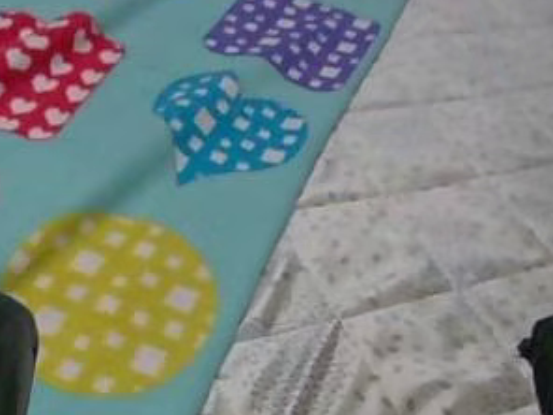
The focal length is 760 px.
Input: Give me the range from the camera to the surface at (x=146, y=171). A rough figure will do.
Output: about 37 centimeters
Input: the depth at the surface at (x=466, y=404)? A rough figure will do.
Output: about 32 centimeters
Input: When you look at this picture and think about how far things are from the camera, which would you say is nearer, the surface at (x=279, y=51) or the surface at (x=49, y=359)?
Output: the surface at (x=49, y=359)
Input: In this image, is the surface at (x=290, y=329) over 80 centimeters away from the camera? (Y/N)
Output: N
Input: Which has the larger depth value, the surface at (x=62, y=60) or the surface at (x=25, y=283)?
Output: the surface at (x=62, y=60)
